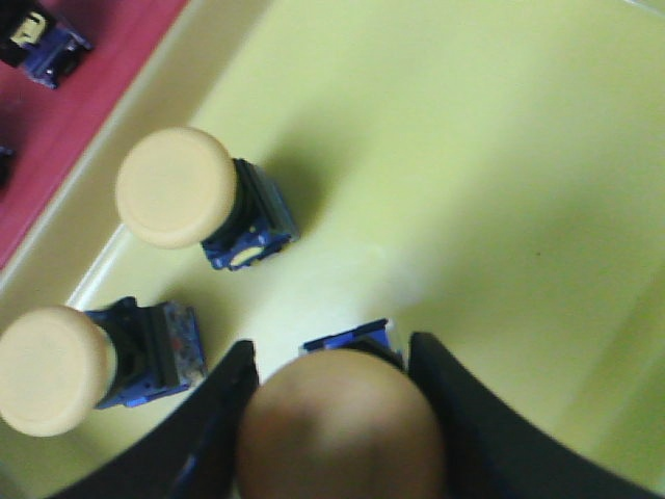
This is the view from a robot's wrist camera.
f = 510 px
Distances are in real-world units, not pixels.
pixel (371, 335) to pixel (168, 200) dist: 3in
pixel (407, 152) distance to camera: 9in
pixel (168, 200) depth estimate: 6in
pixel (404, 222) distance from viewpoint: 8in
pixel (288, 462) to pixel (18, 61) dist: 9in
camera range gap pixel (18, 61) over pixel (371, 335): 4in
